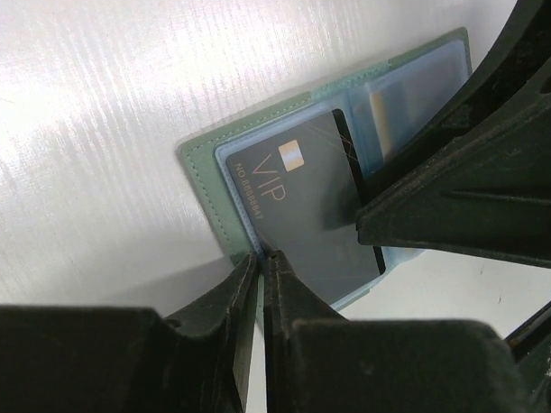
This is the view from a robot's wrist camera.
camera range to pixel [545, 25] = 4.9 inches
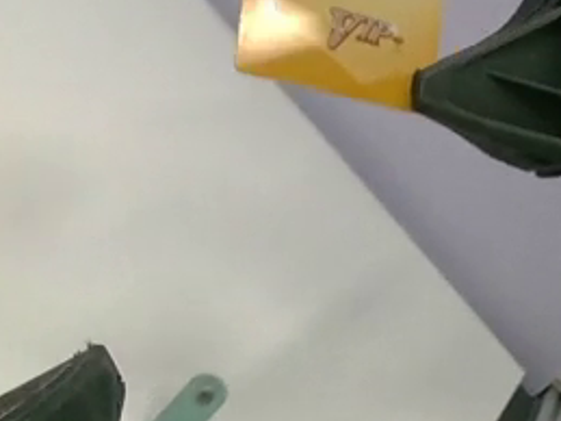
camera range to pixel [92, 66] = 26.2 inches
